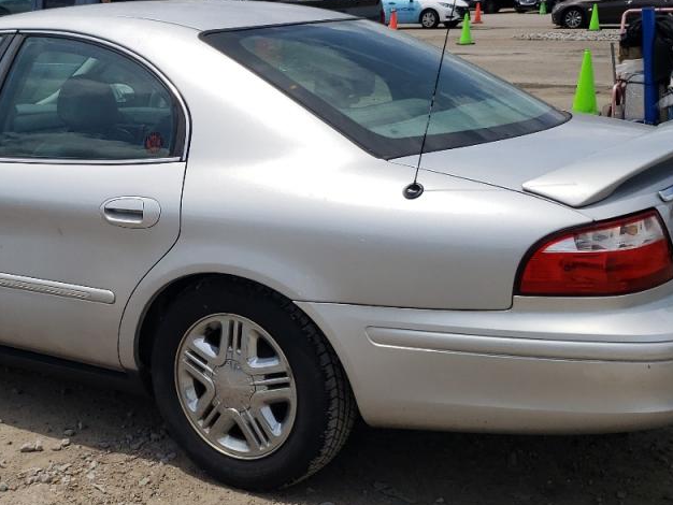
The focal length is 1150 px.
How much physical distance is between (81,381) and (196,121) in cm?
107

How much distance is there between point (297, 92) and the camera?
379 cm

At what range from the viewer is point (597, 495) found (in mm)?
3871

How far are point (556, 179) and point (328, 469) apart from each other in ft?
4.36

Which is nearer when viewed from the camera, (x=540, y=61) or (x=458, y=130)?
(x=458, y=130)

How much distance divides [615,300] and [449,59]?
5.39ft

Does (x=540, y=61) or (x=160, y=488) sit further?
(x=540, y=61)

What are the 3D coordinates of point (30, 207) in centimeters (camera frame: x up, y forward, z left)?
(16, 402, 109)

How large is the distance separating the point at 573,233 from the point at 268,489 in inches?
51.9

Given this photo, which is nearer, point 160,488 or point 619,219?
point 619,219

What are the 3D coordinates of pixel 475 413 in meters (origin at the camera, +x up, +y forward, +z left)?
(-0.47, 3.41, -0.40)

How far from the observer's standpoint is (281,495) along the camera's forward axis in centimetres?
380

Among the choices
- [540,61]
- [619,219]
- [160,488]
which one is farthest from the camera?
[540,61]

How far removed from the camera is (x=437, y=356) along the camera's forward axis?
338 cm

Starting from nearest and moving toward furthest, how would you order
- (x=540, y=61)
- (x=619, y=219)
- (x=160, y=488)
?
(x=619, y=219)
(x=160, y=488)
(x=540, y=61)

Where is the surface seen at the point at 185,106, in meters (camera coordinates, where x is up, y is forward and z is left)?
(0.49, 3.84, 0.51)

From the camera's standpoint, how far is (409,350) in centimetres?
340

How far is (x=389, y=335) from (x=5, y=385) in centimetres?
214

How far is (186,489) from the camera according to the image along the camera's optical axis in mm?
3877

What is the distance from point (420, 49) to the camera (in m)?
4.59

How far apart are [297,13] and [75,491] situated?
2061 mm

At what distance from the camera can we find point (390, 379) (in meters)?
3.45

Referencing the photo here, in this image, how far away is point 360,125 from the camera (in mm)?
3717
